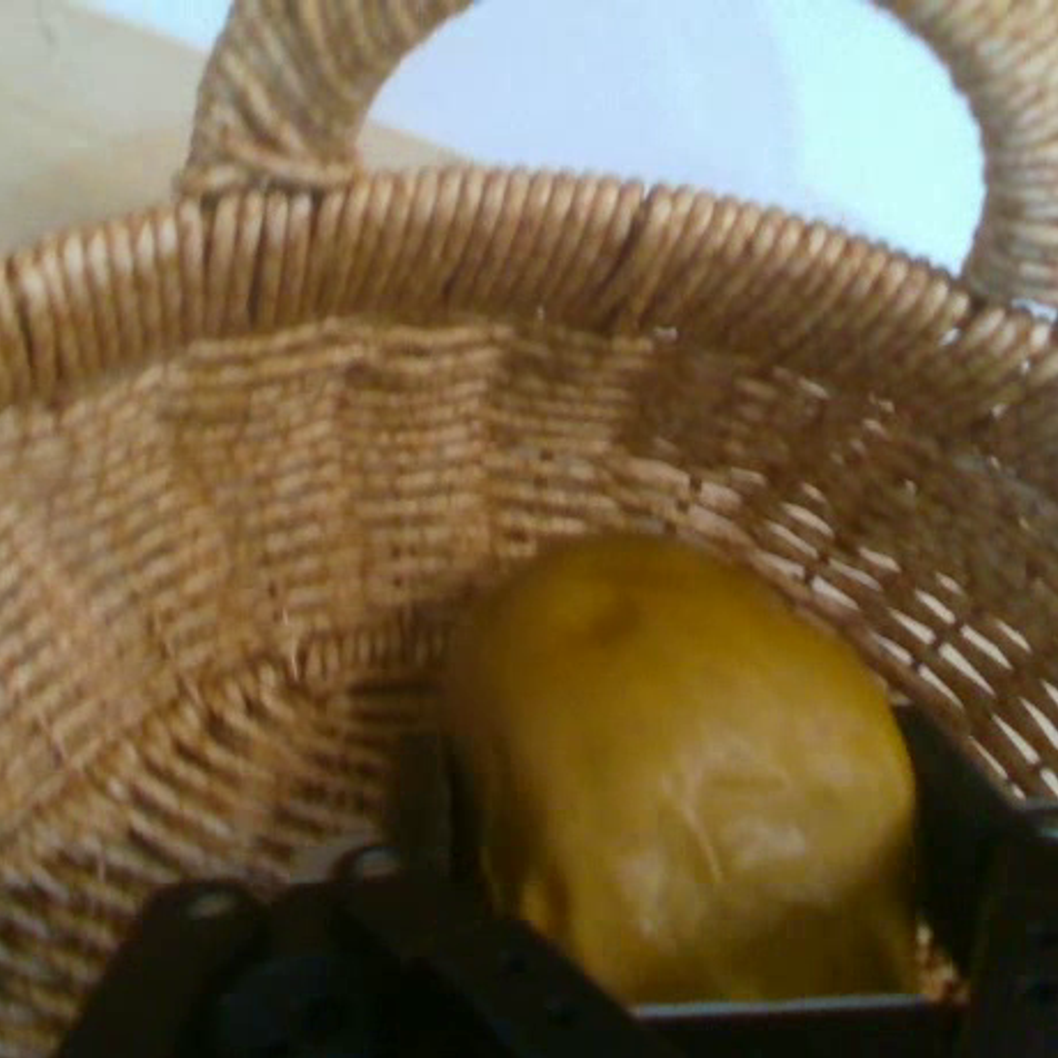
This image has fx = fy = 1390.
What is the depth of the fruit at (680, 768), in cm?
15.9
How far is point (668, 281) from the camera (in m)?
0.184
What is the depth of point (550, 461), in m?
0.215
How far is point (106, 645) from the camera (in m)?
0.204
